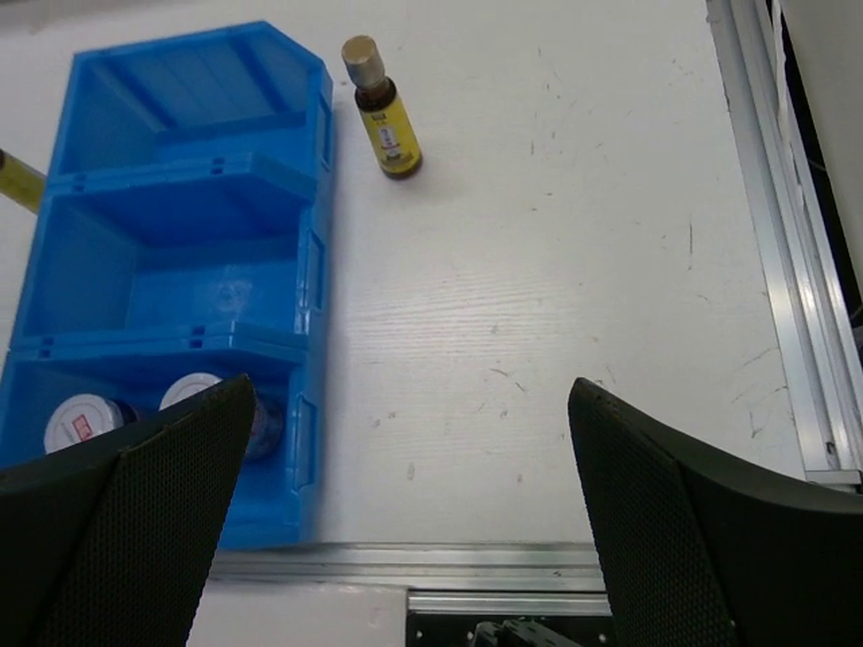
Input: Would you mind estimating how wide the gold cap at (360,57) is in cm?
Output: 2.6 centimeters
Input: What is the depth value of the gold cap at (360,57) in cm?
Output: 40.0 centimeters
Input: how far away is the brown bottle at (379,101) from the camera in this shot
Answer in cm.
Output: 44.0 centimeters
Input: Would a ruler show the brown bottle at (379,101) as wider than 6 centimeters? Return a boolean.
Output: False
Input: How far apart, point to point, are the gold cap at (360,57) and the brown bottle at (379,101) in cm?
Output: 4.5 centimeters
